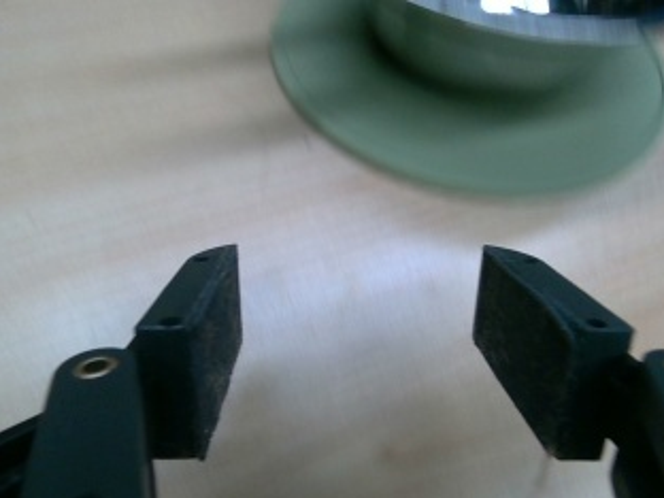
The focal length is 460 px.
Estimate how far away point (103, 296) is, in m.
0.13
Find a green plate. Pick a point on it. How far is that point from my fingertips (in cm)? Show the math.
Where the fingertips would meet: pixel (352, 286), depth ~ 11.4 cm
Green plate: pixel (458, 128), depth ~ 16.0 cm
Ahead = object depth - fingertip depth = 16.0 - 11.4 = 4.6 cm
Right of the fingertips ~ 4.1 cm
Down from the fingertips ~ -5.2 cm
Straight-line distance = sqrt(ahead**2 + right**2 + down**2) = sqrt(4.6**2 + 4.1**2 + (-5.2)**2) = 8.1 cm
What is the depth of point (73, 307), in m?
0.12
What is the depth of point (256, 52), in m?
0.18
